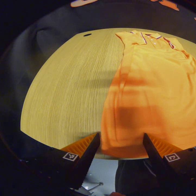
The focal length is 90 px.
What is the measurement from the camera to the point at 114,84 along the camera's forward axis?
183mm

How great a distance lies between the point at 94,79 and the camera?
0.675 feet

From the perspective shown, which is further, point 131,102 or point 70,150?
point 131,102

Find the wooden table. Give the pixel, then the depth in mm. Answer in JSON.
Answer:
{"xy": [70, 90], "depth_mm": 213}

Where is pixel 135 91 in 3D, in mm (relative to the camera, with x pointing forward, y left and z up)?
(165, -76, 16)

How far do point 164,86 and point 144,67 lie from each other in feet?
0.253

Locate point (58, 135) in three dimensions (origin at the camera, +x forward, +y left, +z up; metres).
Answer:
(0.168, 0.097, -0.092)

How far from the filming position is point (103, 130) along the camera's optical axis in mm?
148

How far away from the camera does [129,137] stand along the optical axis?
131mm

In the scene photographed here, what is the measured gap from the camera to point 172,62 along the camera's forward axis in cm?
17.0

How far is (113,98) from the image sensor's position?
17.1 centimetres

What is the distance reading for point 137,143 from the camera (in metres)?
0.122

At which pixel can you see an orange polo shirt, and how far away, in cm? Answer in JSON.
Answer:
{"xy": [159, 92], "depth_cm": 15.0}

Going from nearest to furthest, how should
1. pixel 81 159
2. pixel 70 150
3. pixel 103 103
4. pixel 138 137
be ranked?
pixel 81 159 → pixel 70 150 → pixel 138 137 → pixel 103 103

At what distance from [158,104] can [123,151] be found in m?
0.123

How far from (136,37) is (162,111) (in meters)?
0.363

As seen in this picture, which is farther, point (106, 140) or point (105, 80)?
point (105, 80)

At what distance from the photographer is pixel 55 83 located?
9.52 inches

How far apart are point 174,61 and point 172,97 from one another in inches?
6.13
